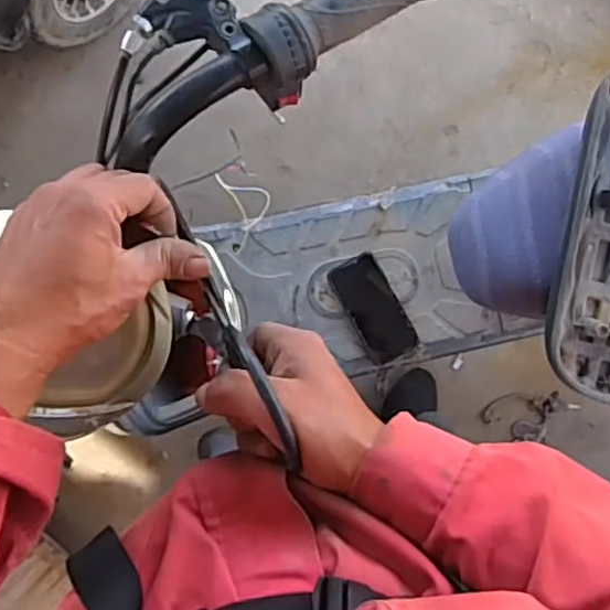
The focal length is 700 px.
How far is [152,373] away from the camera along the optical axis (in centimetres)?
48.3

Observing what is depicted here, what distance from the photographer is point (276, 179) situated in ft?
4.267

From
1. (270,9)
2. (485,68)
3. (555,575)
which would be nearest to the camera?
(555,575)

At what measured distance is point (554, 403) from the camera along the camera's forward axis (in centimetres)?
127.2

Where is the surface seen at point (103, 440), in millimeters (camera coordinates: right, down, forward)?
(-346, 237, 1319)

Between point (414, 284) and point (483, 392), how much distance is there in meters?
0.389

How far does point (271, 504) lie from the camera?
1.358ft

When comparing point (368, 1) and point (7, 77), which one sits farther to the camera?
point (7, 77)

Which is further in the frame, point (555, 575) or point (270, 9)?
point (270, 9)

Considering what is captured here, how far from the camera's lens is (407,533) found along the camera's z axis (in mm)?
391

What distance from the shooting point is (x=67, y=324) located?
1.235 ft

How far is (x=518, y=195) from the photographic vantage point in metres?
0.646

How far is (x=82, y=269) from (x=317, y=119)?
1.004m

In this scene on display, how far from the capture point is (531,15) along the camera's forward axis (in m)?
1.258

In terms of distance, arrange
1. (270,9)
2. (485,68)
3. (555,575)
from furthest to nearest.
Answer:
(485,68)
(270,9)
(555,575)

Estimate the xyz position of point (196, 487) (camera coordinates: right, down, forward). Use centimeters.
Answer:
(-5.9, 10.5, 42.8)

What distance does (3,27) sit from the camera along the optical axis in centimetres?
109.8

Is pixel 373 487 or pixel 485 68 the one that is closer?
pixel 373 487

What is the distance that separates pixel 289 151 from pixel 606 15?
655 millimetres

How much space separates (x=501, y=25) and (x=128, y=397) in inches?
43.45

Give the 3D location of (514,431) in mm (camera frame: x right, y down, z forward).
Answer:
(400, 237, 1288)

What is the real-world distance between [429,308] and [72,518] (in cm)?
74.1

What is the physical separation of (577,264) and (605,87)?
0.533ft
